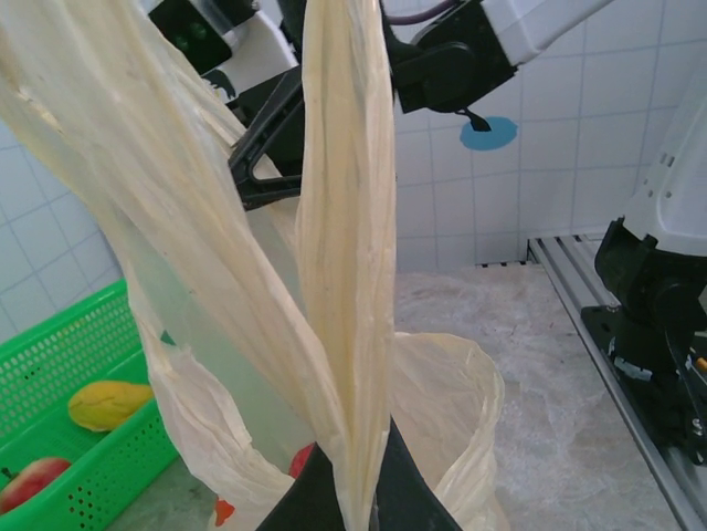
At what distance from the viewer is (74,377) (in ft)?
1.718

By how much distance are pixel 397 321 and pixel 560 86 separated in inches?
16.13

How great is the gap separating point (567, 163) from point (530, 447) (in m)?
0.462

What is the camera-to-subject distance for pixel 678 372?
1.319 feet

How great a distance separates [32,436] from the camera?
0.475 m

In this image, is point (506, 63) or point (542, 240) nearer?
point (506, 63)

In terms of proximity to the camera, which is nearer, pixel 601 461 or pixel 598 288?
pixel 601 461

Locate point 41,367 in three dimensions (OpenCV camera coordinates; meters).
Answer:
(-0.361, 0.116, 0.498)

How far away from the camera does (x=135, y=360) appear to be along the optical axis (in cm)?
57.2

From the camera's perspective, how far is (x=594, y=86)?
0.612m

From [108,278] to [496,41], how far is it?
766 millimetres

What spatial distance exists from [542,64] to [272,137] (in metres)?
0.559

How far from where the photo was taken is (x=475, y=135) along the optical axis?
0.660 meters

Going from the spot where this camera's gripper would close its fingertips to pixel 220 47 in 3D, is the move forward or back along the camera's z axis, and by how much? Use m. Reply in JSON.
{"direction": "forward", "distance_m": 0.145}

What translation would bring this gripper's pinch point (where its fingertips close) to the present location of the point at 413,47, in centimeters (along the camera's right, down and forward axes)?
(3.9, -17.7, 18.6)

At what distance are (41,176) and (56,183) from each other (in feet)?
0.091

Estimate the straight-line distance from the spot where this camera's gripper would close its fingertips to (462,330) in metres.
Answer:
0.469

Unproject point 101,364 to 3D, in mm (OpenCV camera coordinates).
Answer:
(-321, 124, 549)

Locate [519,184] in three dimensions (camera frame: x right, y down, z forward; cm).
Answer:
(26.7, -13.3, 68.7)

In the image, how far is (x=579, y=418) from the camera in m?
0.401

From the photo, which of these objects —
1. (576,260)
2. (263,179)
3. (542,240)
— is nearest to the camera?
(263,179)

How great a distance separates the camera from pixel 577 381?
1.446ft

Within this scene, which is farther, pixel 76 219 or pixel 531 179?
pixel 76 219

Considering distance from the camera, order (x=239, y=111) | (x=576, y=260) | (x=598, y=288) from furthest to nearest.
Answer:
(x=576, y=260)
(x=598, y=288)
(x=239, y=111)

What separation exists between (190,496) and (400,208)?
51.1 cm

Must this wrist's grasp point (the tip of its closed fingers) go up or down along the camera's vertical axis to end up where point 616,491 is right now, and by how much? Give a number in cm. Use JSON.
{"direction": "down", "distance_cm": 14.3}

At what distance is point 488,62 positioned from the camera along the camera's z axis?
11.15 inches
